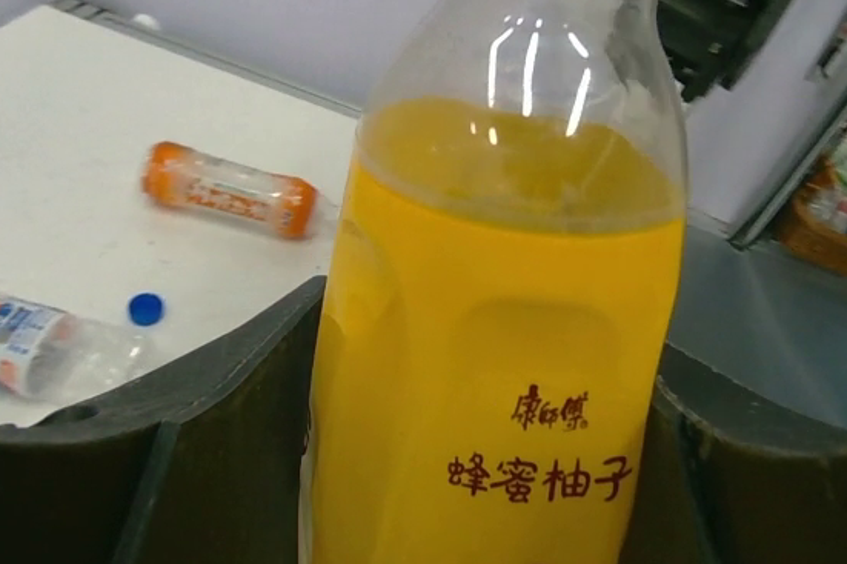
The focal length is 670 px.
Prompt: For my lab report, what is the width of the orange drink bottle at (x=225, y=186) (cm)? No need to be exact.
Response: 6

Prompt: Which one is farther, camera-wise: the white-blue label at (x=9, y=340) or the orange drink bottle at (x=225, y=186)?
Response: orange drink bottle

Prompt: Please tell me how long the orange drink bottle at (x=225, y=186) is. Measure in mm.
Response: 176

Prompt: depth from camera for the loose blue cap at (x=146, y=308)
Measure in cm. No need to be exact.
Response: 62

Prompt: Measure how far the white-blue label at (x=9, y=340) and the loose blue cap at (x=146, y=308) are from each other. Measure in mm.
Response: 126

